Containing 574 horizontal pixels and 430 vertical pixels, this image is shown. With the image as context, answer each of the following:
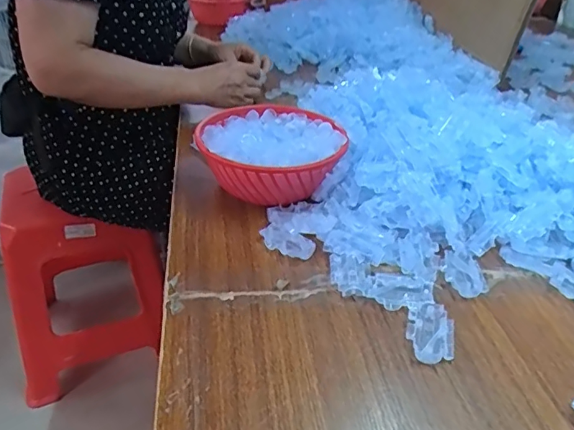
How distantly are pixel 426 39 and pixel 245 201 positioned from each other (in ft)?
2.314

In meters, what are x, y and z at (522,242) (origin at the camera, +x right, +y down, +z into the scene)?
(0.274, 0.032, 0.578)

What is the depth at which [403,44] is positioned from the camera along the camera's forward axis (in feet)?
3.724

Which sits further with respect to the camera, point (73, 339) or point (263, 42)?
point (263, 42)

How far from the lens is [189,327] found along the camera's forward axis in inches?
18.81

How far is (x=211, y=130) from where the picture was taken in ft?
2.259

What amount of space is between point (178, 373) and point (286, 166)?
277mm

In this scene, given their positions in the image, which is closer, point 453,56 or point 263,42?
point 453,56

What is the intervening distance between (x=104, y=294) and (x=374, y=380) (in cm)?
114.6

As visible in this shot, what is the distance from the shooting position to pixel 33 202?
1.036 meters

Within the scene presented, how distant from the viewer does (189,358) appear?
0.446 metres

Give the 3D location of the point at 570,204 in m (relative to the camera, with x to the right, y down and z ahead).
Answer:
(0.345, -0.013, 0.603)

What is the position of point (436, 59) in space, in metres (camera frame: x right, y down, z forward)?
(0.338, -0.352, 1.121)

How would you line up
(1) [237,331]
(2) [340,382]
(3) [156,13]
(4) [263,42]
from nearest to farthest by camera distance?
(2) [340,382] → (1) [237,331] → (3) [156,13] → (4) [263,42]

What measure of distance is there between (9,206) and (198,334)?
80.9 cm

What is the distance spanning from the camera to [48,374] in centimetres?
113.9

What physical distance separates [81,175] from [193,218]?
16.13 inches

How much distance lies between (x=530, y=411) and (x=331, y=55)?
0.967m

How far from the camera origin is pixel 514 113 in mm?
725

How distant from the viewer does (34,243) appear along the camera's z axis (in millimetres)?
998

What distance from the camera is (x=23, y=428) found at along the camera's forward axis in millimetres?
1148

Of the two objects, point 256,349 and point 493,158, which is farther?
point 493,158

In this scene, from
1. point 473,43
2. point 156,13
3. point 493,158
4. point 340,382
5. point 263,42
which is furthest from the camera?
point 263,42
